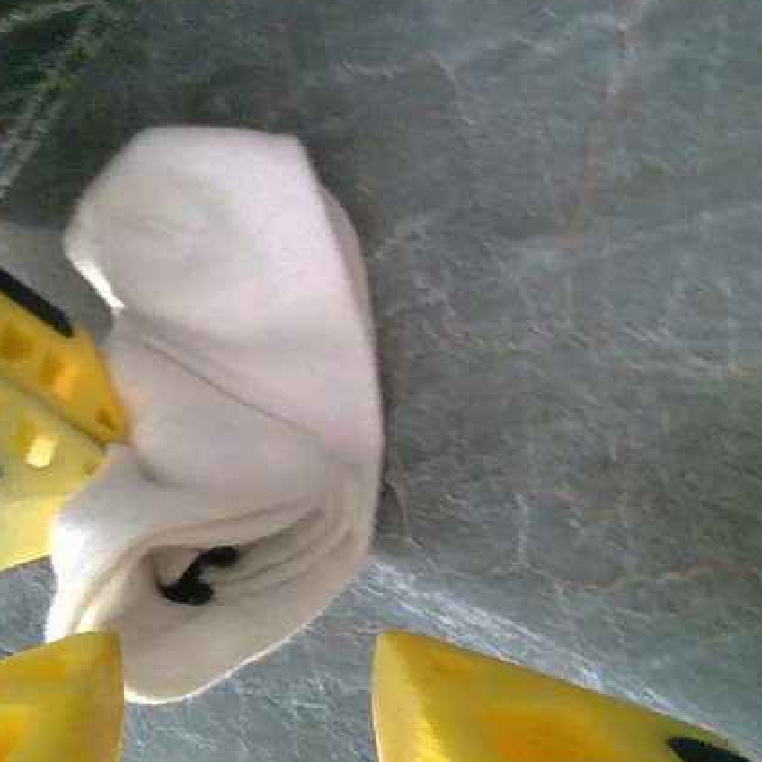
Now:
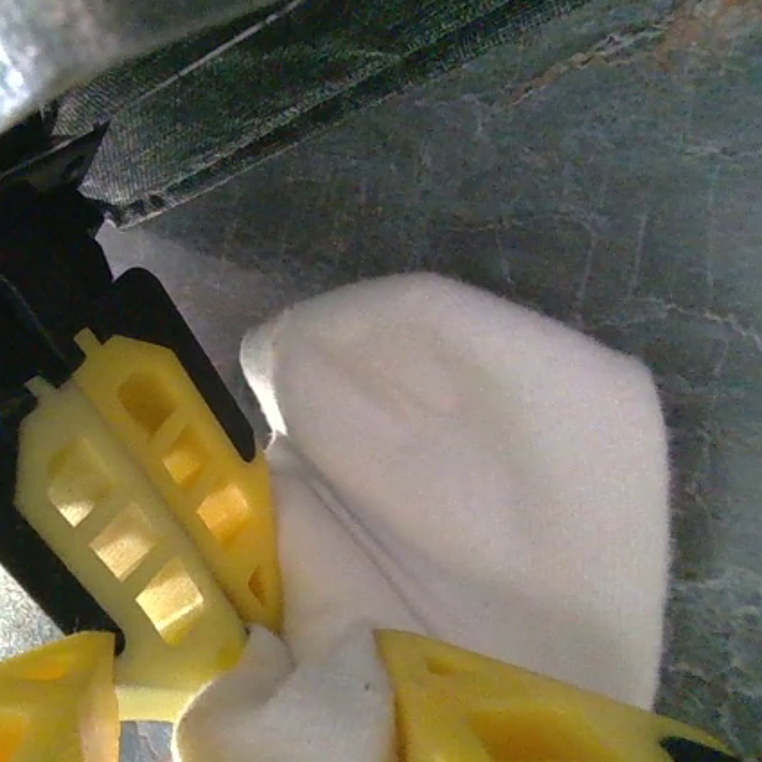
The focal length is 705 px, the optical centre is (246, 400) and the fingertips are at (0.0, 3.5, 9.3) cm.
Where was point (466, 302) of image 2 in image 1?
[176, 137]
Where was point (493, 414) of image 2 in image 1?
[221, 212]
